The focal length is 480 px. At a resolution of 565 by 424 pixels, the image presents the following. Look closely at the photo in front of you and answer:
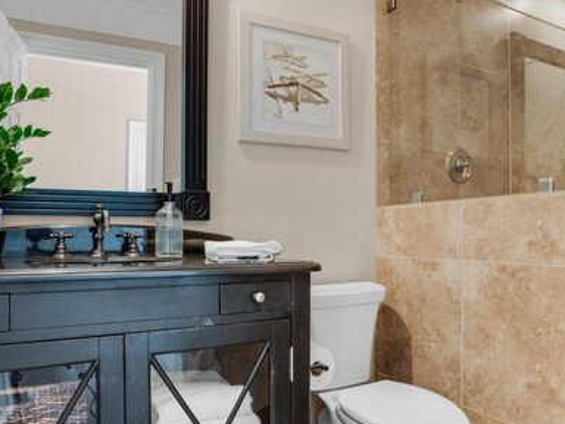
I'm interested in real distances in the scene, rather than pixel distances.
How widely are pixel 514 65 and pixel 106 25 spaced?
4.73 feet

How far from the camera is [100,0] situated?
64.2 inches

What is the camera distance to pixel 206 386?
3.76 feet

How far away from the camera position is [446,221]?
1.80 metres

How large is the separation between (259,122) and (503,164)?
92 centimetres

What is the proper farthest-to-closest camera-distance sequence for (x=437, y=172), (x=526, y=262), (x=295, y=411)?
(x=437, y=172), (x=526, y=262), (x=295, y=411)

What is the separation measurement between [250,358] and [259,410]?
0.45 feet

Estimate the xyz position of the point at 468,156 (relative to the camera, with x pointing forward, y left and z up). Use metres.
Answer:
(1.87, -0.73, 0.21)

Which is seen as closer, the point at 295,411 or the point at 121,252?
the point at 295,411

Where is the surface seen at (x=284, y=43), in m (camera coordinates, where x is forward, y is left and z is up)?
(1.95, -0.01, 0.67)

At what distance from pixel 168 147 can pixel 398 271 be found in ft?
3.44

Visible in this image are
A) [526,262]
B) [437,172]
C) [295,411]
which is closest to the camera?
[295,411]

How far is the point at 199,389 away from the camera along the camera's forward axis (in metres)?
1.14

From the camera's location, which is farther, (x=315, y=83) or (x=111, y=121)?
(x=315, y=83)

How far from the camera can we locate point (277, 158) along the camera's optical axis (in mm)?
1931

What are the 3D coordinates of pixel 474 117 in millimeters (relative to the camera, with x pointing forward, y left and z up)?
(1894, -764, 374)

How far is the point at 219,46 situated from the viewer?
1.83m

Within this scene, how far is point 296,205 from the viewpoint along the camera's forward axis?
1.96 meters

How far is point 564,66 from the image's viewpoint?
1.62m

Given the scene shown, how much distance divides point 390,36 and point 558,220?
1160mm

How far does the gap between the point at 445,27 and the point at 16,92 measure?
5.37 ft

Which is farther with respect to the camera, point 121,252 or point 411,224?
point 411,224

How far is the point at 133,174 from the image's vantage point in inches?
65.2
